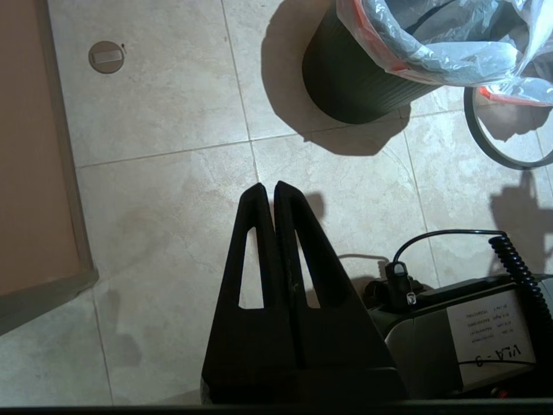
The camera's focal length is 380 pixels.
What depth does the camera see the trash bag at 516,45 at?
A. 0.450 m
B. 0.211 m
A.

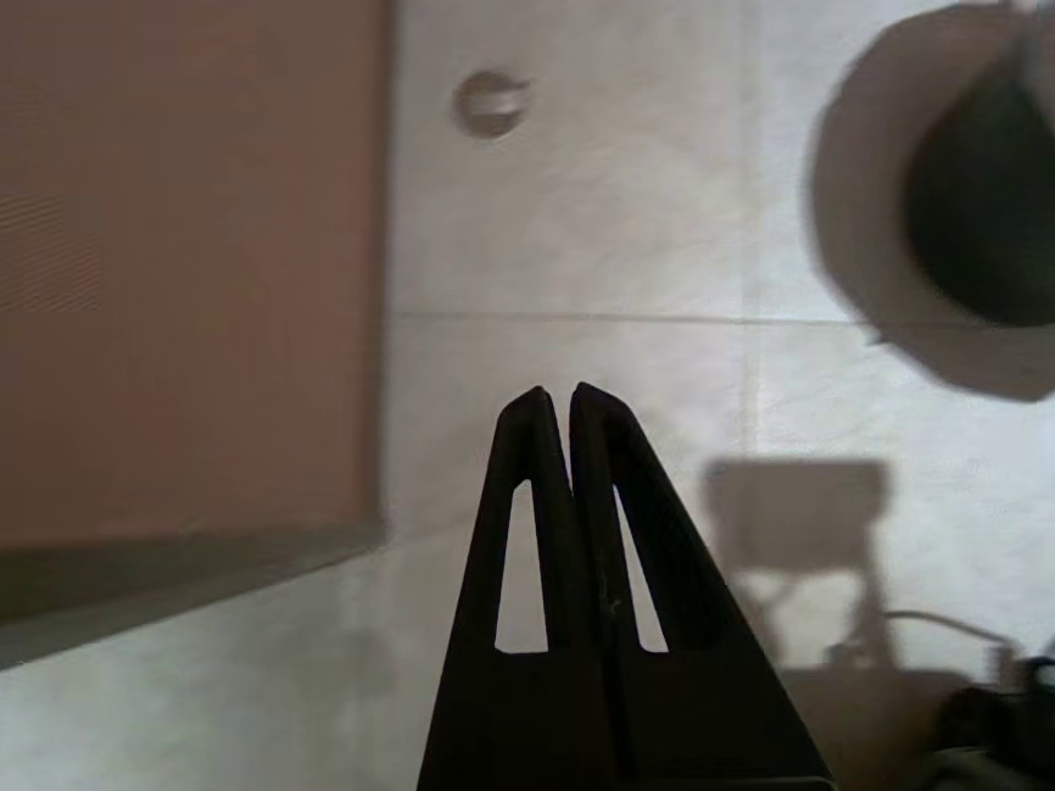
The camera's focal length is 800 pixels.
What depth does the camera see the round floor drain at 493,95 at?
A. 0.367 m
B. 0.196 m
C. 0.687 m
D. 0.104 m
C.

